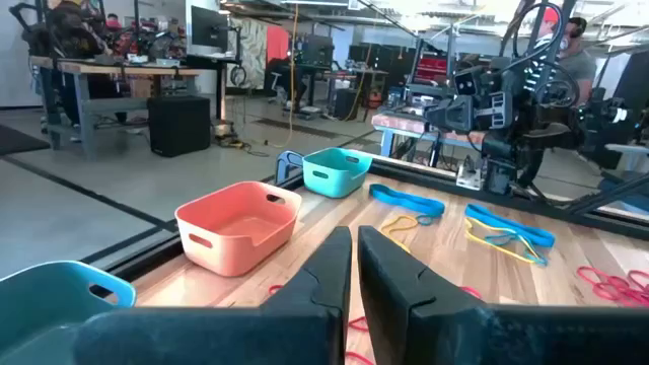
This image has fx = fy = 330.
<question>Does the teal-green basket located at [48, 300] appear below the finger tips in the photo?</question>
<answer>Yes.</answer>
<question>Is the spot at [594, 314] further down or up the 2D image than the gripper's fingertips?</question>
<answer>In the 2D image, the spot at [594, 314] appears further down.</answer>
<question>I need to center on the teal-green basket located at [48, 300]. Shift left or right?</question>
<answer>Left, that's it.</answer>
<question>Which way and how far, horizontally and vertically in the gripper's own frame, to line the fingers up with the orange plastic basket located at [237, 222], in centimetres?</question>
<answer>Go 14.0 centimetres left and 15.7 centimetres down.</answer>
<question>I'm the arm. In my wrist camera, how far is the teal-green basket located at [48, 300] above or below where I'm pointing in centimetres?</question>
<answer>Target offset 12.4 centimetres down.</answer>
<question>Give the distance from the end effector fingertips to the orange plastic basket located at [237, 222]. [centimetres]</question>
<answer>Estimated at 39.2 centimetres.</answer>
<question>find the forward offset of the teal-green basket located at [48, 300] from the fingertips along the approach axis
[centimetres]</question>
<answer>Around 12.0 centimetres forward.</answer>
